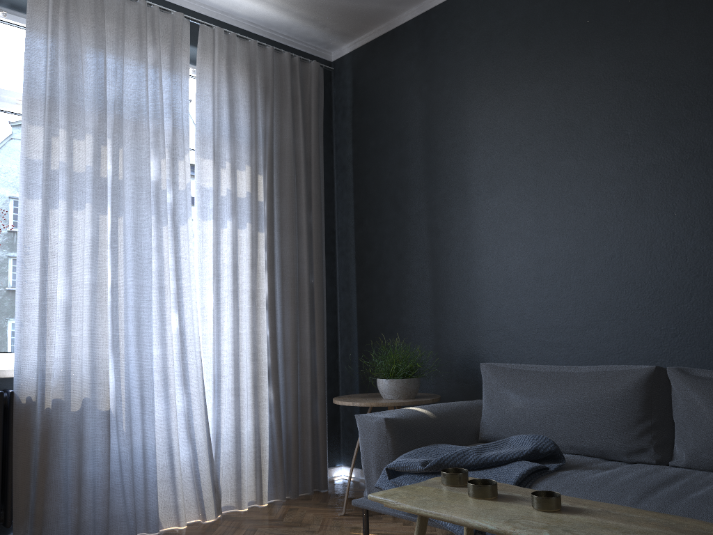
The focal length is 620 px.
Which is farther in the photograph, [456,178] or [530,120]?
[456,178]

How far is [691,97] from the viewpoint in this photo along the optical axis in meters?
2.67

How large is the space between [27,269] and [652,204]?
2.85 metres

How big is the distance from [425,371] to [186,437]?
1325 millimetres

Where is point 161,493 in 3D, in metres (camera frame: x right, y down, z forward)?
(-0.99, 1.09, 3.12)

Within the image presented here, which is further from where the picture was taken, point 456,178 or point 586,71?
point 456,178

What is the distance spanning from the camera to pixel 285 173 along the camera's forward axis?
387 cm

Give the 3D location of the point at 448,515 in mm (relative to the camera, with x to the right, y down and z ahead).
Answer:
(200, 522, 1351)

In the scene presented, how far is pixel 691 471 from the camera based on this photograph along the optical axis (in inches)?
88.0

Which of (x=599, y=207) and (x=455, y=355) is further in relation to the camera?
(x=455, y=355)

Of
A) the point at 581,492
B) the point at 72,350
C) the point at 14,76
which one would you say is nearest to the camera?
the point at 581,492

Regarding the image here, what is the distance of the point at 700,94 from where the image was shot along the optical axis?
8.67 ft

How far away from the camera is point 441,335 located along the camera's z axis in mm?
3624

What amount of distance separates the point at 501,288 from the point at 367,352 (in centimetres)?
111

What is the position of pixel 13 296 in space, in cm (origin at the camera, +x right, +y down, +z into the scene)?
(-174, 10, 314)

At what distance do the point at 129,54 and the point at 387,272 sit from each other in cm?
194

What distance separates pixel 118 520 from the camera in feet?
9.82

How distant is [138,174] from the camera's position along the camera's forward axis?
321 centimetres

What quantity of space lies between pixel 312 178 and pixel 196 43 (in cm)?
107

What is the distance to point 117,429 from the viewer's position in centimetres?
301

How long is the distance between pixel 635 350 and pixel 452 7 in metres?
2.24

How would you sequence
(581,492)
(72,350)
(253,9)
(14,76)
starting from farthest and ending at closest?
(253,9), (14,76), (72,350), (581,492)

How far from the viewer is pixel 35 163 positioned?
290cm
